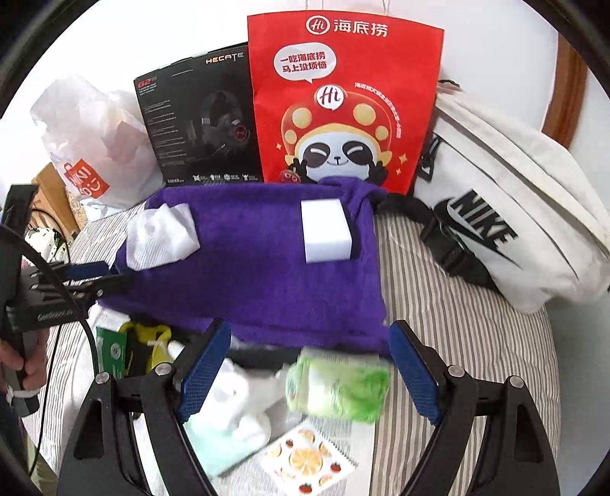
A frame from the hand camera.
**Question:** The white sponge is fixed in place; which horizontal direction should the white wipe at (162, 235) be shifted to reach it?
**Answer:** right

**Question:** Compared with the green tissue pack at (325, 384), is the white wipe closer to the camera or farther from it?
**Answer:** farther

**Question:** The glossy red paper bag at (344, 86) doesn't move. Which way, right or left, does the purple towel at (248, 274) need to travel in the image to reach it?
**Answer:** right

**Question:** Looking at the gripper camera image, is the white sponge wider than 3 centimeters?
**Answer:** yes

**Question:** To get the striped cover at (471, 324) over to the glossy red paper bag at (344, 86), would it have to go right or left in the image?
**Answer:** left

